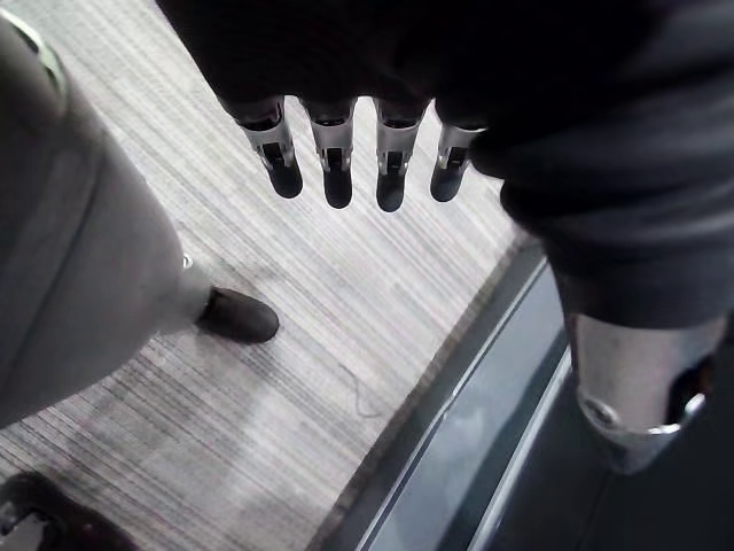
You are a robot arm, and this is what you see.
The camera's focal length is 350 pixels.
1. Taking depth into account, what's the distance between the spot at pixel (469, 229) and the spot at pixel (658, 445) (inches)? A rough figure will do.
26 inches.
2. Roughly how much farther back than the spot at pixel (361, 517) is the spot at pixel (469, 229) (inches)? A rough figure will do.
10 inches.
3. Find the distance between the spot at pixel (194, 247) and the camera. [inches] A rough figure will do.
20 inches.
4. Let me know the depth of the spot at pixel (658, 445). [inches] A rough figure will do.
3 inches.
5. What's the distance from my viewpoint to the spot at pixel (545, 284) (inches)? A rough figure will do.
23 inches.
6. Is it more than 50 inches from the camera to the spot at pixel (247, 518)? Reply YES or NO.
NO.
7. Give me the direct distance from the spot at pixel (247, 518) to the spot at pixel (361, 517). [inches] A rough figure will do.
6 inches.
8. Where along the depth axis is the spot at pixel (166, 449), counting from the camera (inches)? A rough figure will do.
18 inches.
